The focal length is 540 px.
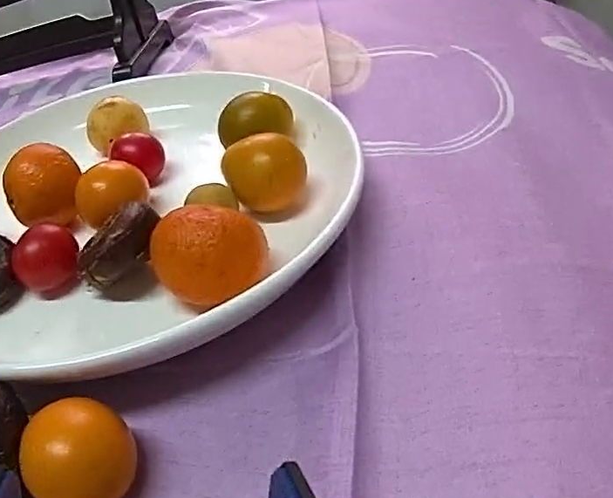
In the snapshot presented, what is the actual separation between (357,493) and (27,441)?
10.1 cm

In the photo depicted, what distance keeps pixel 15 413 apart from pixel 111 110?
8.20 inches

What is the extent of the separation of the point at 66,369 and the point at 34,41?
1.391 feet

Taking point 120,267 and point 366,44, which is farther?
point 366,44

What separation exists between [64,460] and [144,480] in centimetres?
3.2

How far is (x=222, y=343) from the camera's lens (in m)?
0.199

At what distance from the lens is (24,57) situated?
17.86 inches

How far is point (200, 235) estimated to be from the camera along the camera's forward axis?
7.49 inches

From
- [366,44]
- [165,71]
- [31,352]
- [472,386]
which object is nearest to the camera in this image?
[472,386]

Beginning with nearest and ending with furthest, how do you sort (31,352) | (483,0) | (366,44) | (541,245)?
(31,352) < (541,245) < (366,44) < (483,0)

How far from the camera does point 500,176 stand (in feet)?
0.853

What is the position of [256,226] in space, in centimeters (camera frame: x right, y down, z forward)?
(-1.8, -0.8, 20.1)

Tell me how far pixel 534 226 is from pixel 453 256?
0.156 feet

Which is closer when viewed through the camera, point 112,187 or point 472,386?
point 472,386

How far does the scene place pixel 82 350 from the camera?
0.193 m

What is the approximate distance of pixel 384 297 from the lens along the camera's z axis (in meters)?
0.207

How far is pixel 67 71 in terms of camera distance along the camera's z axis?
18.54 inches

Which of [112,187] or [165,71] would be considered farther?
[165,71]

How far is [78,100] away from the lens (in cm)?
33.7

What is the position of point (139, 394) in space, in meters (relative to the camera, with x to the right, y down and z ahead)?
(-0.059, 0.052, 0.182)

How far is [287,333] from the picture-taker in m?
0.200

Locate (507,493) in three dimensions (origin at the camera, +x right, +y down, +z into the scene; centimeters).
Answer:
(6.5, 6.8, 14.2)

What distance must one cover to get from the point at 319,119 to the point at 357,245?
90mm
